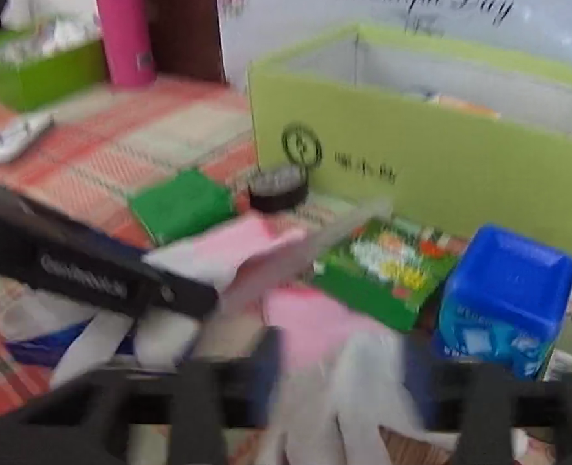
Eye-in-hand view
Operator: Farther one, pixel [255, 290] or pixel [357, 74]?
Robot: Pixel [357, 74]
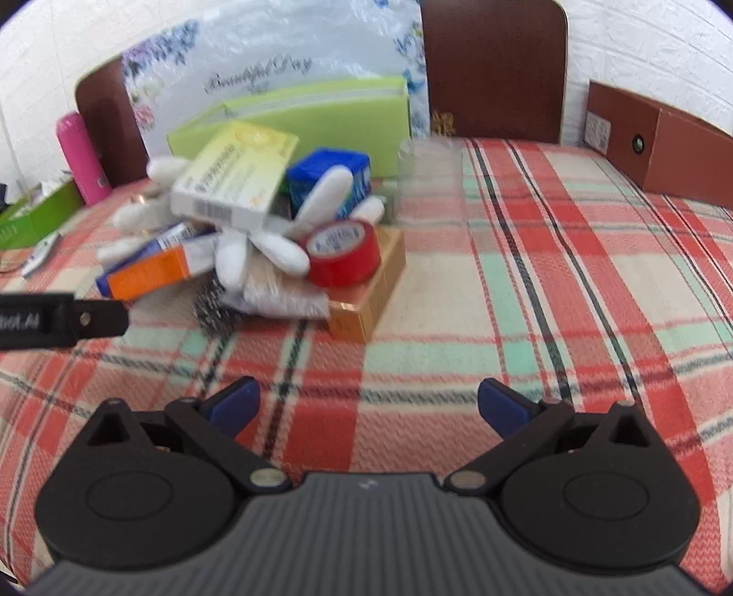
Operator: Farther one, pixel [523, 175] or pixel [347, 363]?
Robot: Pixel [523, 175]
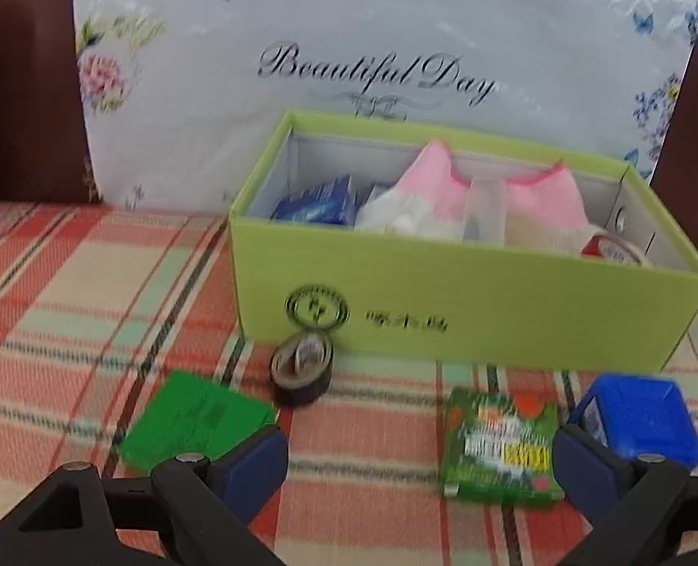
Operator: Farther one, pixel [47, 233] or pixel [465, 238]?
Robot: Pixel [47, 233]
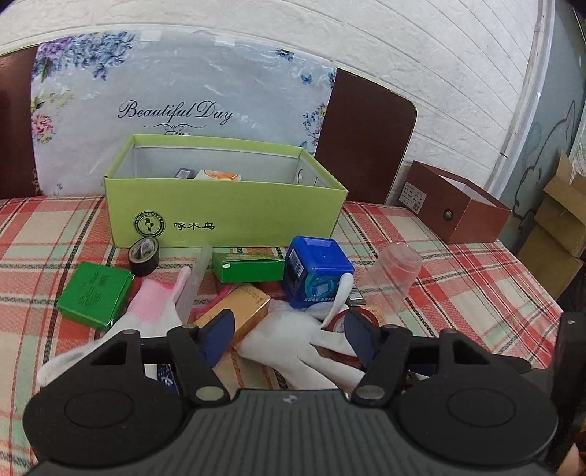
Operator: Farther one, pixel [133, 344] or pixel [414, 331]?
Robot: Pixel [414, 331]
